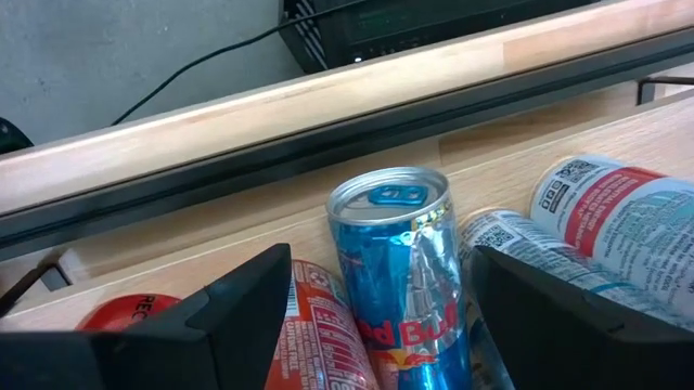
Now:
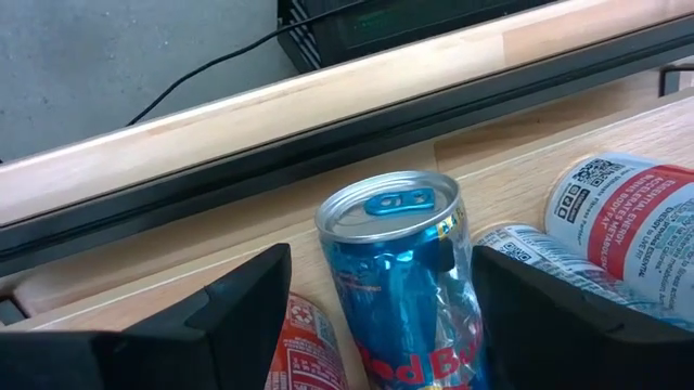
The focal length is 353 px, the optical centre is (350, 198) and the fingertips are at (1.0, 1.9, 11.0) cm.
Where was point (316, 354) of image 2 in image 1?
[334, 310]
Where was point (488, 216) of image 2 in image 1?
[484, 204]
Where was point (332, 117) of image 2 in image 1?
[336, 116]
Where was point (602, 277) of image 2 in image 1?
[572, 253]
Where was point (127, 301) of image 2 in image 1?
[169, 269]
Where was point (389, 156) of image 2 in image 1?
[395, 150]
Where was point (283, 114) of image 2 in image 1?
[291, 112]
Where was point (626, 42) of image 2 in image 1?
[607, 57]
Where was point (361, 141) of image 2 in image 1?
[366, 138]
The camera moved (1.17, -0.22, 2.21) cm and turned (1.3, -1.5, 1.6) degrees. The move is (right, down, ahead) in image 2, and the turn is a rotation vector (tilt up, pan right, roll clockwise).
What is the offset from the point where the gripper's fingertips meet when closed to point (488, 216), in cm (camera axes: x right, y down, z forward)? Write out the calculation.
Match in image 1: (484, 204)
Lens distortion: small
Corrected for the turn = (484, 204) rotated by (-1.3, 1.5, -1.6) degrees = (495, 208)
Parallax in y = 208 - 216 = -8 px, too small to triangulate
Estimated depth ≈ 16.3 cm
Right of the camera = (x - centre x) * depth / focal length = (488 - 350) * 16.3 / 353 = 6.4 cm
Down from the camera = (y - centre y) * depth / focal length = (216 - 198) * 16.3 / 353 = 0.8 cm
Offset = (right, down, depth) - fingertips = (6.4, 0.8, 16.3) - (1.0, 1.9, 11.0) = (5.4, -1.1, 5.3) cm
Is that point where the fingertips would close? no
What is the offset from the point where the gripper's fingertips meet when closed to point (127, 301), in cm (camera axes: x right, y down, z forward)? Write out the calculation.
Match in image 1: (169, 269)
Lens distortion: small
Corrected for the turn = (169, 269) rotated by (-1.3, 1.5, -1.6) degrees = (182, 281)
Parallax in x = 182 - 127 = 55 px
Pixels from centre = 182 - 350 = -168 px
Depth = (focal length * move right - pixels from centre * move ahead) / parallax = (353 * 1.17 - (-168) * 2.21) / 55 = (413.01 - (-371.28)) / 55 = 784.29 / 55 = 14.3 cm
Right of the camera = (x - centre x) * depth / focal length = (127 - 350) * 14.3 / 353 = -9.0 cm
Down from the camera = (y - centre y) * depth / focal length = (301 - 198) * 14.3 / 353 = 4.2 cm
Offset = (right, down, depth) - fingertips = (-9.0, 4.2, 14.3) - (1.0, 1.9, 11.0) = (-10.0, 2.3, 3.3) cm
Is that point where the fingertips would close? no
